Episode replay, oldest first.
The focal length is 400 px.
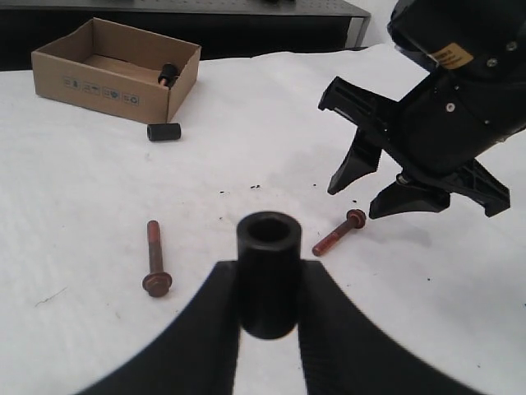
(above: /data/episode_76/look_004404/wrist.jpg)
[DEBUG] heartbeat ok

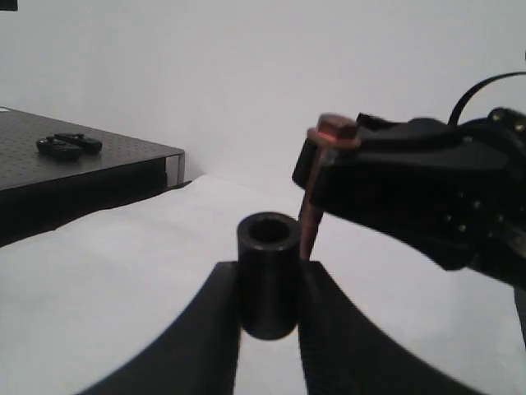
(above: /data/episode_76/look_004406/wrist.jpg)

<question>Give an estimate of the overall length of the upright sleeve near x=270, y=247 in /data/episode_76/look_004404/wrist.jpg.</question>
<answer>3.5 centimeters.</answer>
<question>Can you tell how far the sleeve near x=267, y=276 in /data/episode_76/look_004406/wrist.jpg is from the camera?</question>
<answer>10.5 centimeters.</answer>
